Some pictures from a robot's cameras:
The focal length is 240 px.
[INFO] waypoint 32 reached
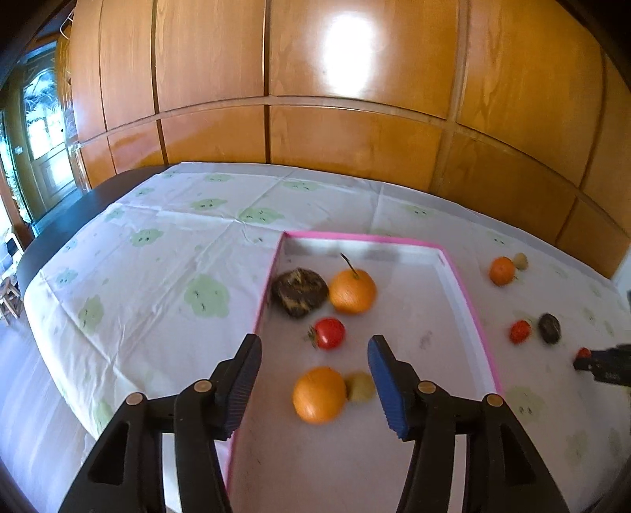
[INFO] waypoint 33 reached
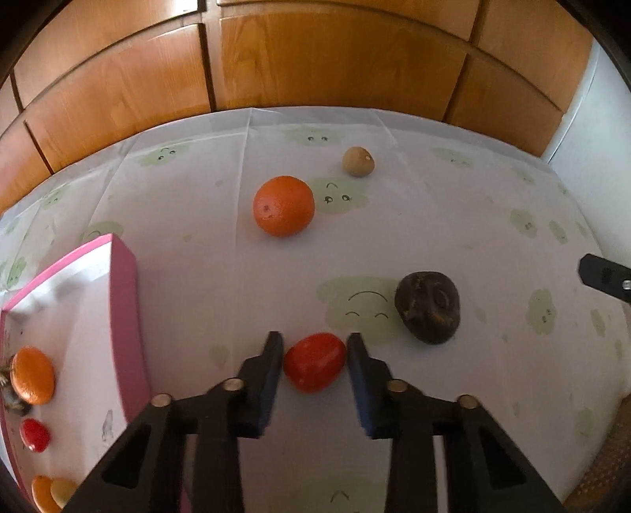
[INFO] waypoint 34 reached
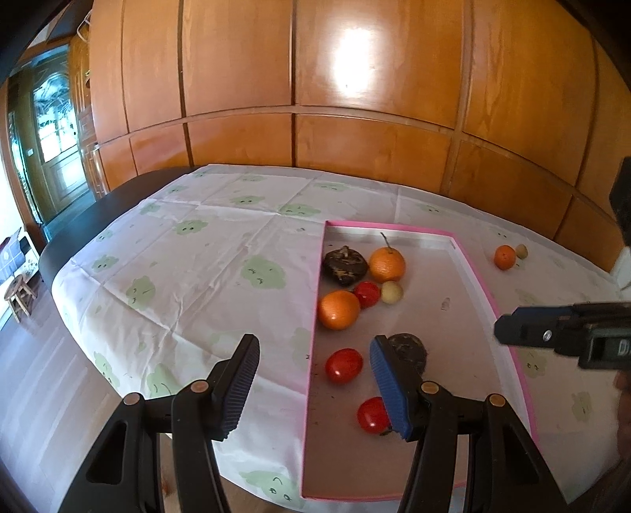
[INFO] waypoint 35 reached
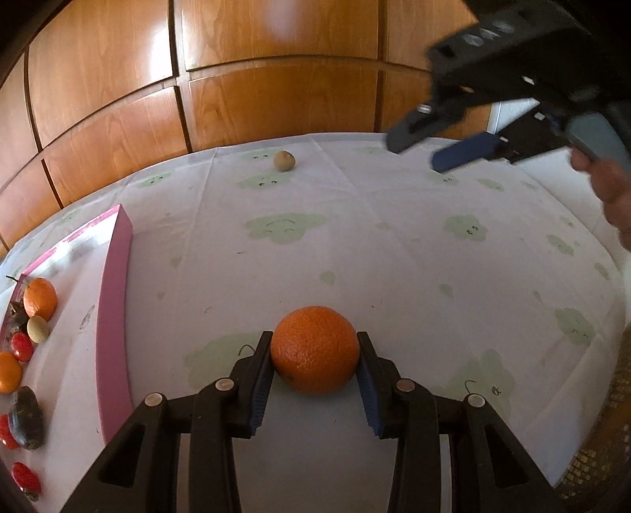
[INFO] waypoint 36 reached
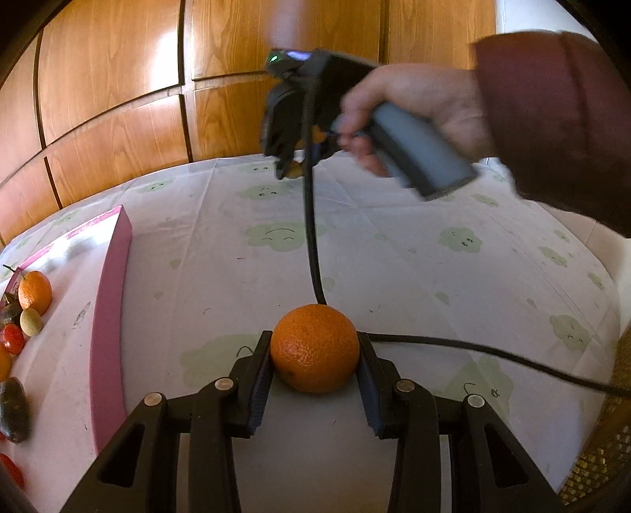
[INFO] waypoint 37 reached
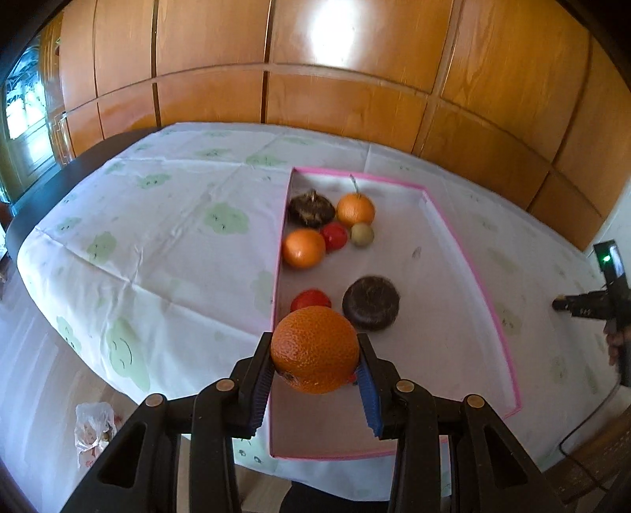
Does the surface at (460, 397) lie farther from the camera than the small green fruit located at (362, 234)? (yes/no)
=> No
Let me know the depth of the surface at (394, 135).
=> 46.2 cm
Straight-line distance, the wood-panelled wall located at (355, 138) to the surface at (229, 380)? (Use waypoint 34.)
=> 54.9 cm
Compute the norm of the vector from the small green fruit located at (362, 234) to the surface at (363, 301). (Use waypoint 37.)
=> 8.1 cm
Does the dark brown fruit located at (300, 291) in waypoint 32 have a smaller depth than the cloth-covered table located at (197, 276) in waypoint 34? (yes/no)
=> Yes
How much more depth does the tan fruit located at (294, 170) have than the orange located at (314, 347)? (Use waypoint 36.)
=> 16.1 cm
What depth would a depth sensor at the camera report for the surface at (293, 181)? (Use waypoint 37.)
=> 28.5 cm
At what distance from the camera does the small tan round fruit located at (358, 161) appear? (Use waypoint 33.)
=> 18.3 cm
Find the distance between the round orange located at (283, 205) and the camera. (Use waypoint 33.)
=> 13.6 cm
